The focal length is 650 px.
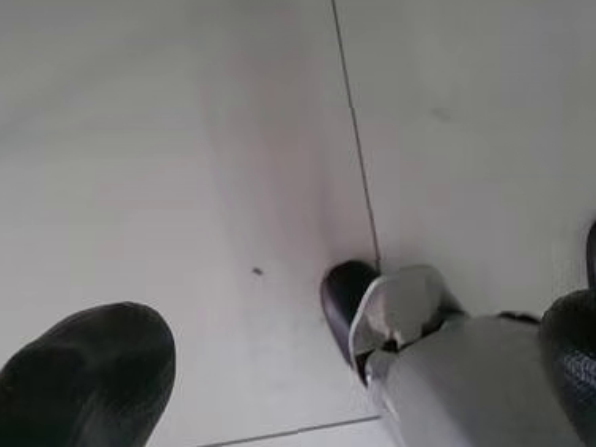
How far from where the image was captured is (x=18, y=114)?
66.7 cm

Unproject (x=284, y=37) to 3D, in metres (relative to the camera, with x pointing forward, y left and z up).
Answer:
(0.645, 0.012, 0.179)

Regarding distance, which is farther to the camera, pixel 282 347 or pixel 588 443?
pixel 282 347

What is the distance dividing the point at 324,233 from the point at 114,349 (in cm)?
55.5

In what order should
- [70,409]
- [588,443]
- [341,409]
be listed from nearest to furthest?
[70,409] < [588,443] < [341,409]

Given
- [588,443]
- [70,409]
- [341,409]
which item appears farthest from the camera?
[341,409]

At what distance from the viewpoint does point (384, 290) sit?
37.1cm

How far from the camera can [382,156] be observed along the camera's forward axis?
64.0 cm

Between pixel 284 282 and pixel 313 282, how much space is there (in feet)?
0.09

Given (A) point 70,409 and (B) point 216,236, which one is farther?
(B) point 216,236

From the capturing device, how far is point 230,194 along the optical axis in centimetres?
64.5

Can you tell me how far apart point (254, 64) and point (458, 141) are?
21.2 centimetres

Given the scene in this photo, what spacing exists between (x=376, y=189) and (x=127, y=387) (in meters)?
0.57

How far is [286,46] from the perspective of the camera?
0.64 meters

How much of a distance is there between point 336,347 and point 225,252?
0.474ft

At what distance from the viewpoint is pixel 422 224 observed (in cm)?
63.6

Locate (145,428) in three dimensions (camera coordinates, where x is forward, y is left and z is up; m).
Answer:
(0.092, 0.022, -0.030)

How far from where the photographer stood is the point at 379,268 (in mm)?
653

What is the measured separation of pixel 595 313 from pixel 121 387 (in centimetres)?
6.6

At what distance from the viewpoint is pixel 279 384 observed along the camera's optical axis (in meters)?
0.64

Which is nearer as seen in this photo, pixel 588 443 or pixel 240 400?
pixel 588 443

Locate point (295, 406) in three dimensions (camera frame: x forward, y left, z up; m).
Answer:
(0.632, 0.002, -0.182)

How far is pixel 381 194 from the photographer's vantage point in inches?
25.25
